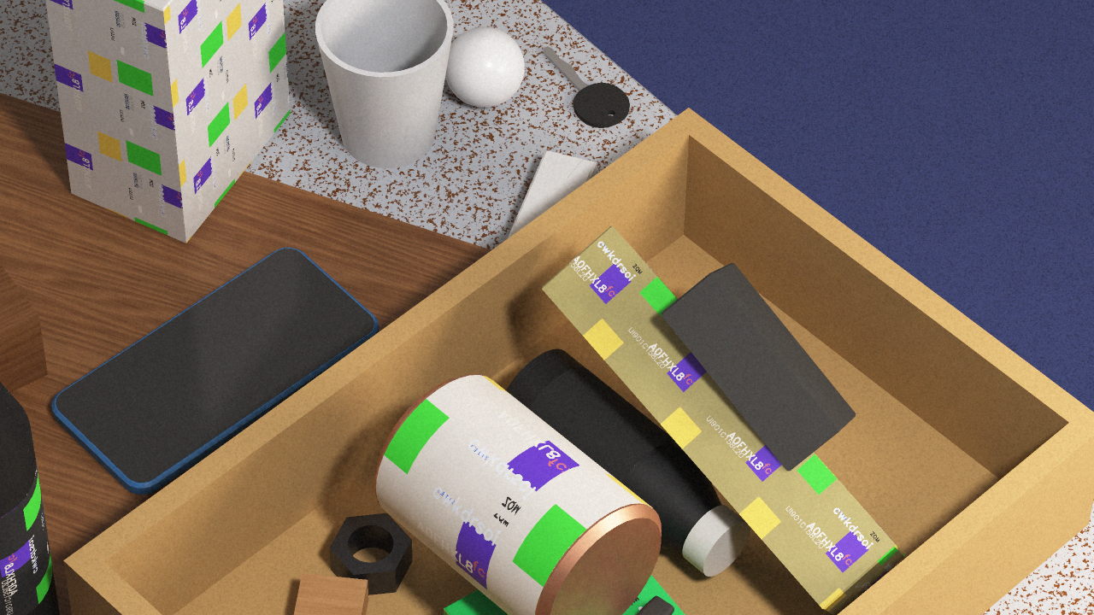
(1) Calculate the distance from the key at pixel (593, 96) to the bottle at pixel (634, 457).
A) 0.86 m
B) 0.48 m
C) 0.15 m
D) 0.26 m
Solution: D)
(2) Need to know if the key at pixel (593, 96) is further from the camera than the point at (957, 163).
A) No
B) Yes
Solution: A)
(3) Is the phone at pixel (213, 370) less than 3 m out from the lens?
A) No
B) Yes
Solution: B)
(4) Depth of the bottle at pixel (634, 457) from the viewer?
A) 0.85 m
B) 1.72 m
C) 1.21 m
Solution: B)
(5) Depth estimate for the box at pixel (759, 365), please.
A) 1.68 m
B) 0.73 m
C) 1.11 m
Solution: A)
